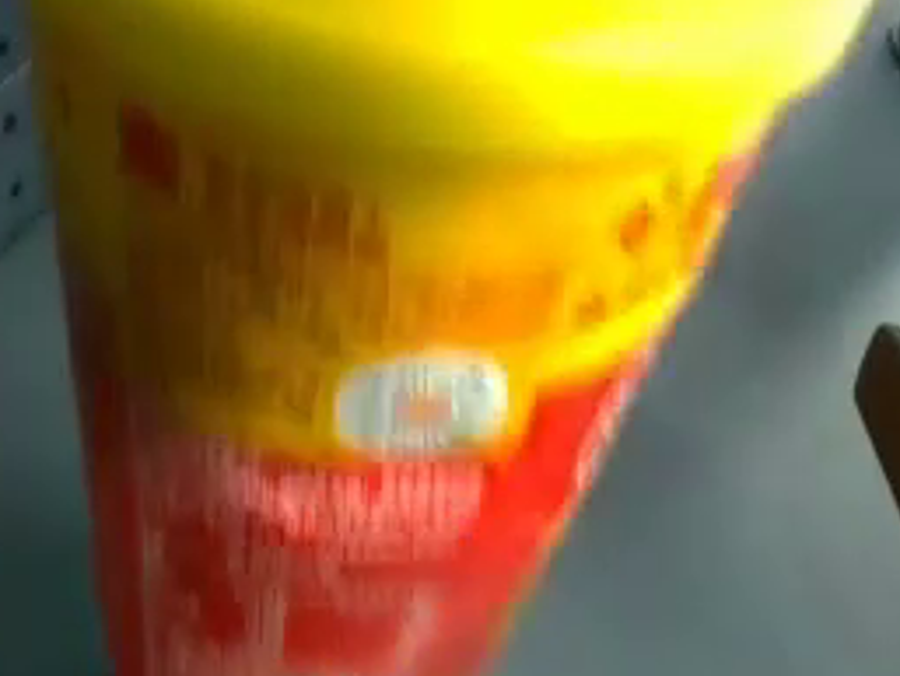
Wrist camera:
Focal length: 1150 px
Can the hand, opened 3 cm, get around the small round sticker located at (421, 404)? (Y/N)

Y.

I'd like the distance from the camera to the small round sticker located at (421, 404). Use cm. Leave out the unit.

10.0

